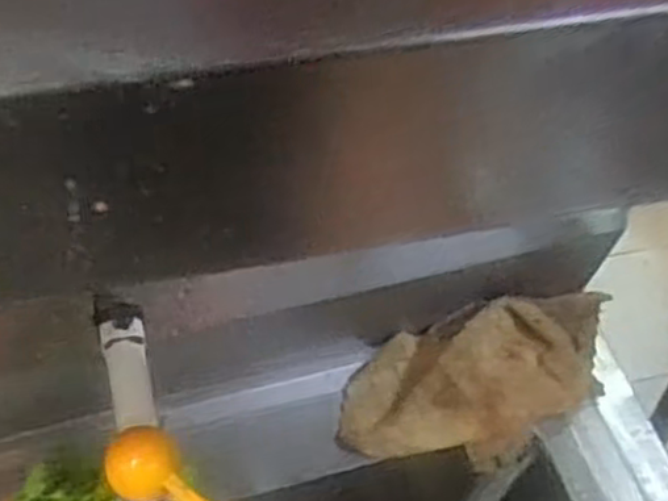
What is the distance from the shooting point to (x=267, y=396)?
64.8cm

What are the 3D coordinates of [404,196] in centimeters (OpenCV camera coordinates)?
(4.4, -3.4, 61.5)

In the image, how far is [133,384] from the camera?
0.446 metres

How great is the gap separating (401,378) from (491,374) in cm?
6.1

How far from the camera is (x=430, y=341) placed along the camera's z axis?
0.652m

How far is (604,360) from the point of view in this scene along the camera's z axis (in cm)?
67.3

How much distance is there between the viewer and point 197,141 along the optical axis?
567mm

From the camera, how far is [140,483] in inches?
14.75

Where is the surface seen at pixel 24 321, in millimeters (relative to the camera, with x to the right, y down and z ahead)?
(-186, 43, 531)

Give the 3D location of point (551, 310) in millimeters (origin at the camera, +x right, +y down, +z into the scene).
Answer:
(151, 44, 660)

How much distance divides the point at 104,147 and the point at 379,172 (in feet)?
0.580

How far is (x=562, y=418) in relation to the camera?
0.644 meters

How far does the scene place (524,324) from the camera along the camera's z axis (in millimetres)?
651

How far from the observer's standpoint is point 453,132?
1.994 ft
